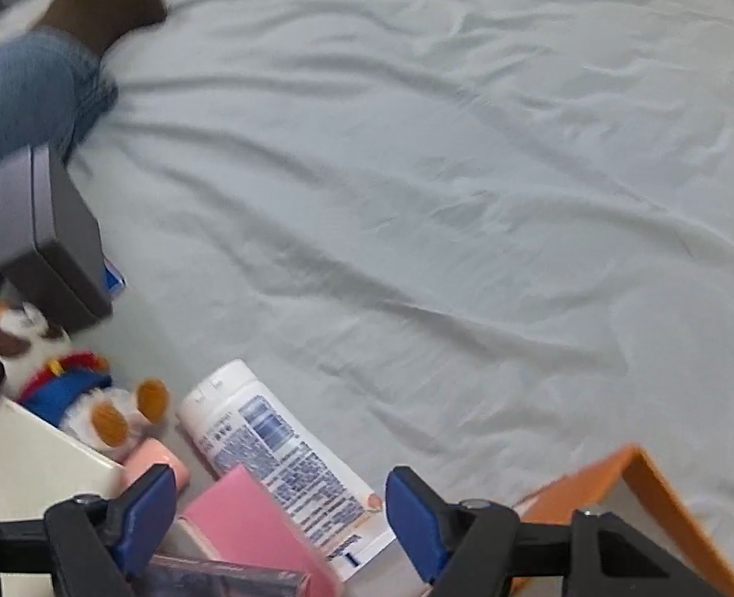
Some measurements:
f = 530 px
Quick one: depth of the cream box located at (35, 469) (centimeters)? Depth: 17 cm.
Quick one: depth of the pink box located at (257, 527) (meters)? Roughly 0.21 m.
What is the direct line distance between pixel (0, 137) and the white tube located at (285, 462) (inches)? About 10 in, straight-line.
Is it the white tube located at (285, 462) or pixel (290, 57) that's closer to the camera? The white tube located at (285, 462) is closer to the camera.
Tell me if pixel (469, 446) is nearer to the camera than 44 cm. yep
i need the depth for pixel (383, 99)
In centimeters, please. About 40 cm.
